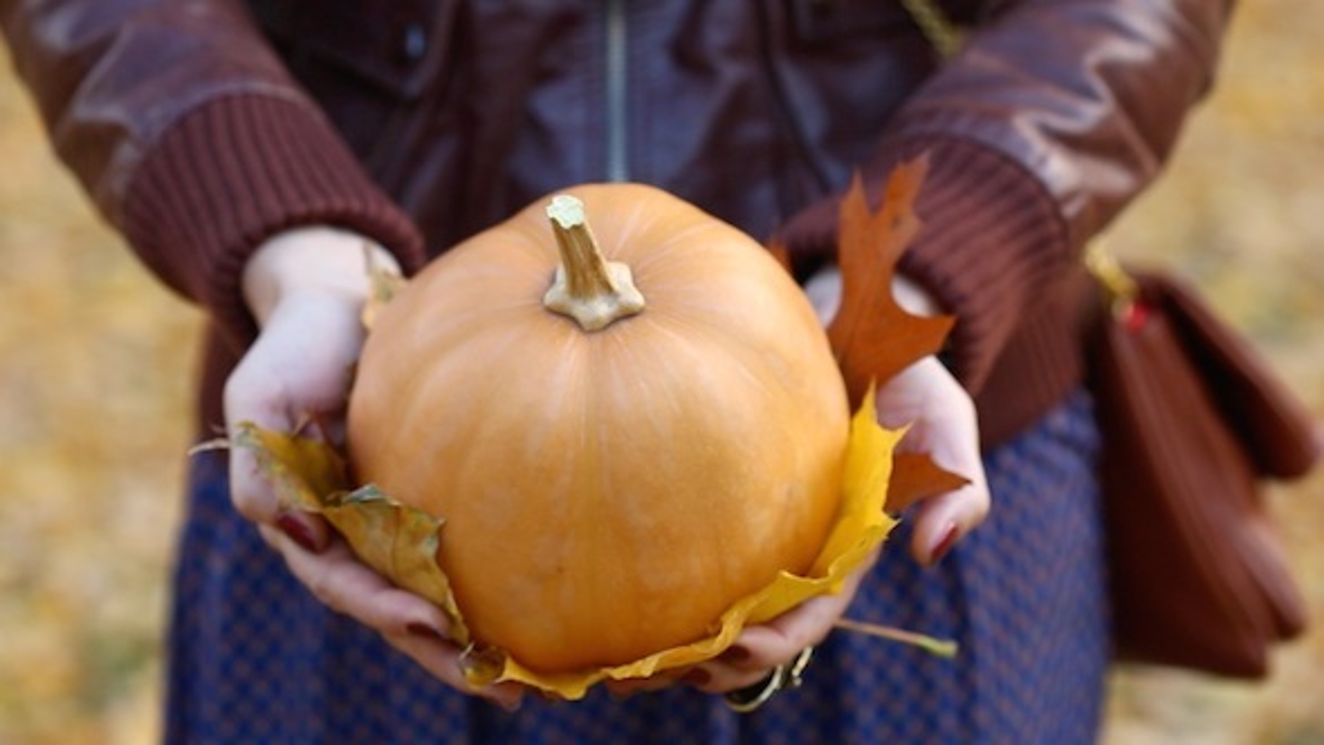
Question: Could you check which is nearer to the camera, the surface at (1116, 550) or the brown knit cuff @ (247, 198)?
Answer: the brown knit cuff @ (247, 198)

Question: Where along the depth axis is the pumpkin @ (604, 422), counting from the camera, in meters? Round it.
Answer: 0.90 meters

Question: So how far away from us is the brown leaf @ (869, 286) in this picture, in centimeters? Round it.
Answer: 97 centimeters

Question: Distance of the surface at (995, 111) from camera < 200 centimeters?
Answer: yes

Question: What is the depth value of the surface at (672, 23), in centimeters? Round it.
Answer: 110 centimeters

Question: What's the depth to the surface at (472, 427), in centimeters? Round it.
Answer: 91 centimeters

